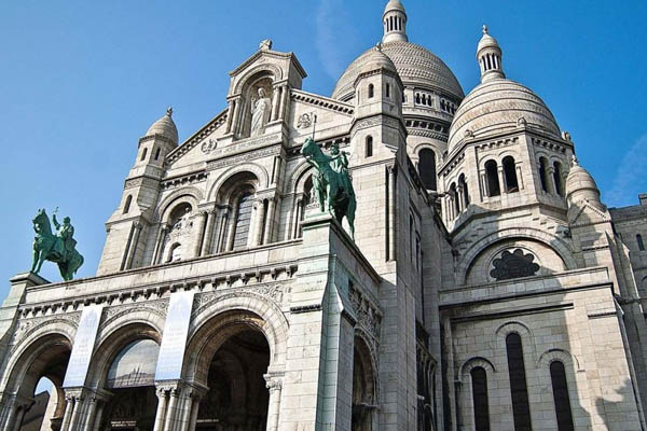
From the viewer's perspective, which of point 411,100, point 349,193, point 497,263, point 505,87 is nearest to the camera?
point 349,193

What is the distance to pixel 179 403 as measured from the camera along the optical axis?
56.9ft

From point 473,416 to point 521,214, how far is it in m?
12.0

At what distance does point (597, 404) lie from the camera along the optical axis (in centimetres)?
2102

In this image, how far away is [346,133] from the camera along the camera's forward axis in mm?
26391

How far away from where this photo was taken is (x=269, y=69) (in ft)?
102

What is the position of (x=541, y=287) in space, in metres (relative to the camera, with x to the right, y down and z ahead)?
(8.90, 2.92, 24.20)

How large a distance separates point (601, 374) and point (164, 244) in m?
19.8

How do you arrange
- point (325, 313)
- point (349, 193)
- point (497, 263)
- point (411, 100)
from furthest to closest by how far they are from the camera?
point (411, 100) → point (497, 263) → point (349, 193) → point (325, 313)

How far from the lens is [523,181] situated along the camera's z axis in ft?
106

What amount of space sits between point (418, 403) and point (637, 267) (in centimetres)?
1684

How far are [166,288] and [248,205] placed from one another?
28.8 ft

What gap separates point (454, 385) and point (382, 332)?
6.32m

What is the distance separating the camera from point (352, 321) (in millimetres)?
16344

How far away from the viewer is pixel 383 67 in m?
26.4

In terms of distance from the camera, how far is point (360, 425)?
58.4 feet

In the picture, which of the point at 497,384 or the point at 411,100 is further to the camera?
the point at 411,100

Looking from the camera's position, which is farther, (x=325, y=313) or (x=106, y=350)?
(x=106, y=350)

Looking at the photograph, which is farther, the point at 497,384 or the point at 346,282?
the point at 497,384

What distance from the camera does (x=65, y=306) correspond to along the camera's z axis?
2136 cm

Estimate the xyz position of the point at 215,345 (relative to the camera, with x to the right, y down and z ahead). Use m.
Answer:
(-3.36, 4.02, 18.39)

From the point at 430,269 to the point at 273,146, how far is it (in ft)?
30.1

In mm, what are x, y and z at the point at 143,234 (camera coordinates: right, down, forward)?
(-8808, 926, 29125)
